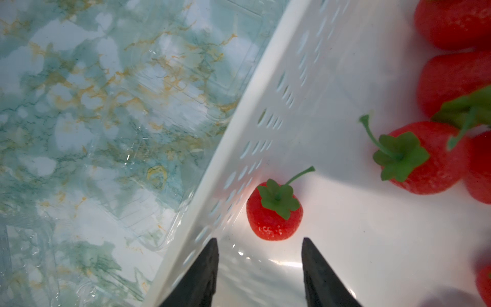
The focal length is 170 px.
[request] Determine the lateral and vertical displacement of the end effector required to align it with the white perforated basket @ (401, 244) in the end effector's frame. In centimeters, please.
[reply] It's 10.4 centimeters right and 2.4 centimeters down in the gripper's frame.
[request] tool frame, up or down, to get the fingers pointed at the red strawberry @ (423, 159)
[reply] In gripper coordinates, pointing straight at the red strawberry @ (423, 159) requires the gripper to move up.
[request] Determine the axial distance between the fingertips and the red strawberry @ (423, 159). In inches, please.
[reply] I'd say 0.6 inches.
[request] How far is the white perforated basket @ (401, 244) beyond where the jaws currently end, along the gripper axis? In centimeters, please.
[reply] 2.0 centimeters forward.
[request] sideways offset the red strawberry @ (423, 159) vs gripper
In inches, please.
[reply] Something like 3.4 inches right.
